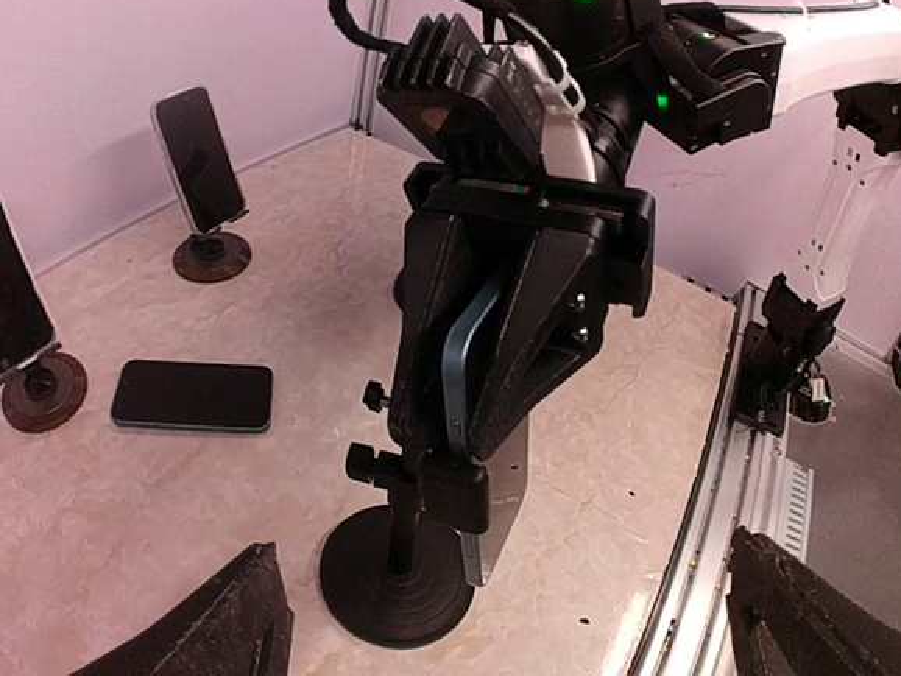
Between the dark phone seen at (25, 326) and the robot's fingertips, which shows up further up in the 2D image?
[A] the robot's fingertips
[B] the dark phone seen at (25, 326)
[B]
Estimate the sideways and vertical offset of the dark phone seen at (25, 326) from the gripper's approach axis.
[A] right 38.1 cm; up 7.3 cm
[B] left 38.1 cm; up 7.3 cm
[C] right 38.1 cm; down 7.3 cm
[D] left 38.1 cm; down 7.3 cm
[D]
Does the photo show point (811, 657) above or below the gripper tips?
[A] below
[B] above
[A]
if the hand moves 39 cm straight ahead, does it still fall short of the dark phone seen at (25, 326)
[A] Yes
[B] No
[B]
